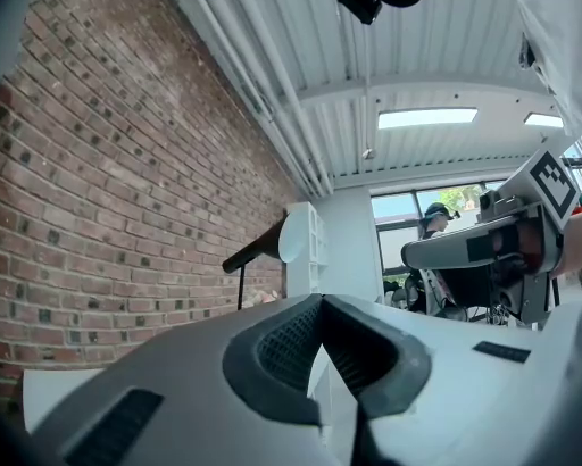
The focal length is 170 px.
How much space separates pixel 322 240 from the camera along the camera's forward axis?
241.0 centimetres

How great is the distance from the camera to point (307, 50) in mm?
1030

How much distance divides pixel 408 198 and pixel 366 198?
0.938 metres

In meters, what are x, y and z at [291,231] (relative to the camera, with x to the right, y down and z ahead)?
(0.001, -0.004, 0.452)

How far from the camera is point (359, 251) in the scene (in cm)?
269.9

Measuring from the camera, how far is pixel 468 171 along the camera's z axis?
2.096 meters

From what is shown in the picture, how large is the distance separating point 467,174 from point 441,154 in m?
0.816

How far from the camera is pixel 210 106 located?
0.929m

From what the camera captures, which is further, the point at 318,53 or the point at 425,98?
the point at 425,98

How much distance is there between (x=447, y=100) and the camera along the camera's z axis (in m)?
1.167

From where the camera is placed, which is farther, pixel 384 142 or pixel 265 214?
pixel 384 142

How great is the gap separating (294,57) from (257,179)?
120.9cm

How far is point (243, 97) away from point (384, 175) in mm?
2644

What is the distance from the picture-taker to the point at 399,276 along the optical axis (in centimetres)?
266.5

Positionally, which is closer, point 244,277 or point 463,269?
point 463,269

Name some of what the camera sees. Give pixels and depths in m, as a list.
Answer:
- lamp [257, 249]: 0.483 m

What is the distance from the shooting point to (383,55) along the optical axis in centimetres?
93.0

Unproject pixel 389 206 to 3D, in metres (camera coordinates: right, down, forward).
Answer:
(1.895, -0.491, 2.958)
